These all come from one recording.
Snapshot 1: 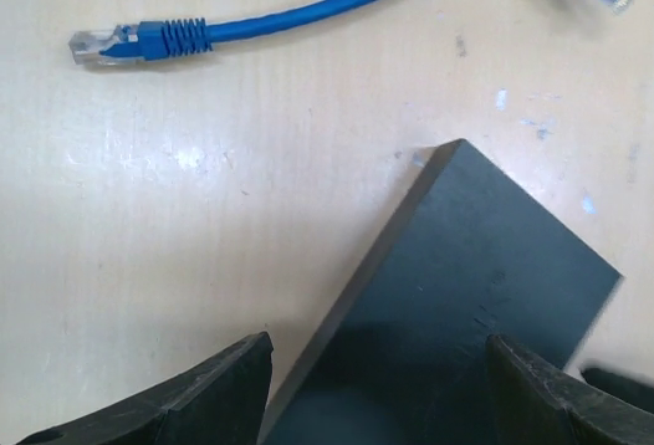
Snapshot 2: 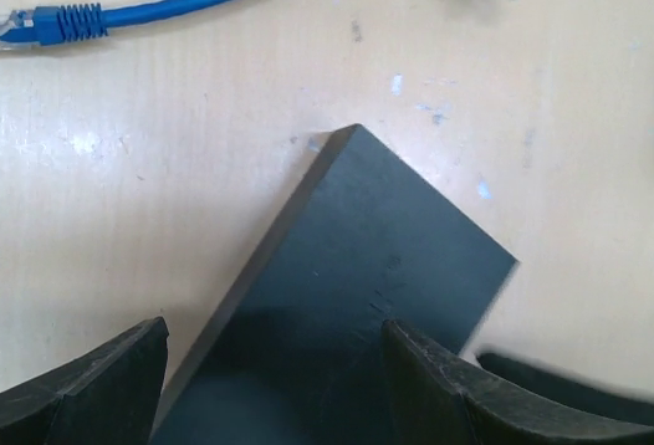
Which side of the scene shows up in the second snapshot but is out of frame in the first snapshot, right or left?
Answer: right
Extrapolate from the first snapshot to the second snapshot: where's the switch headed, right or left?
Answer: left
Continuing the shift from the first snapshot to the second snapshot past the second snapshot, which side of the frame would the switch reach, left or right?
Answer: left
